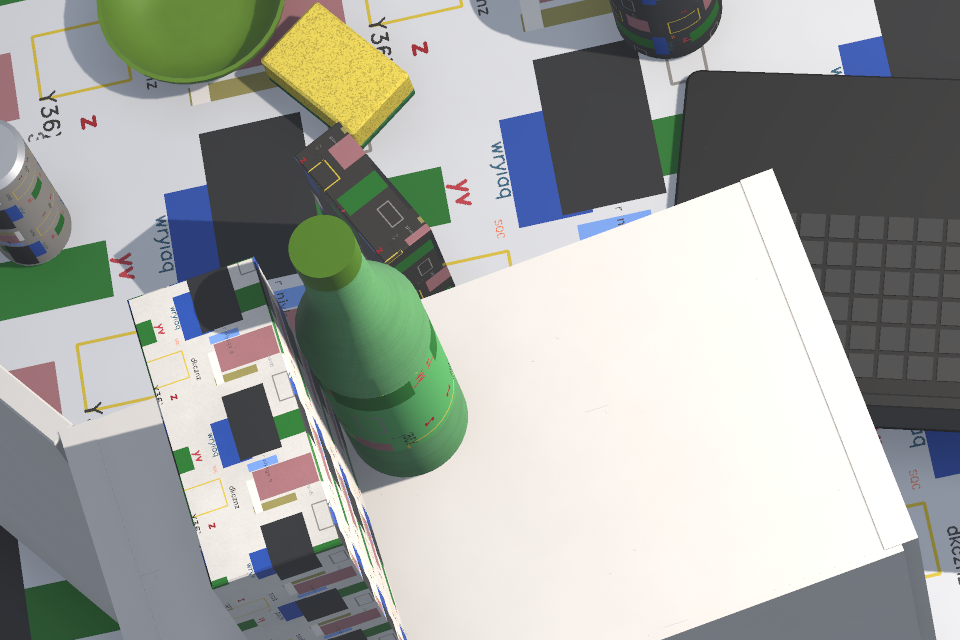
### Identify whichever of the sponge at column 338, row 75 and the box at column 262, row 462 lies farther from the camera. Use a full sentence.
Seen from the camera, of the sponge at column 338, row 75 and the box at column 262, row 462 the further one is the sponge.

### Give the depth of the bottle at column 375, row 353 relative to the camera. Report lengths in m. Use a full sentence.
In this image, the depth of the bottle at column 375, row 353 is roughly 1.96 m.

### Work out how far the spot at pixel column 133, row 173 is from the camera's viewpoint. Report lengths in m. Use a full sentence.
The spot at pixel column 133, row 173 lies at roughly 2.89 m from the camera.

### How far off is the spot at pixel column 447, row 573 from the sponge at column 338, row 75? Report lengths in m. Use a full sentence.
The actual distance between the sponge at column 338, row 75 and the spot at pixel column 447, row 573 is close to 0.83 m.

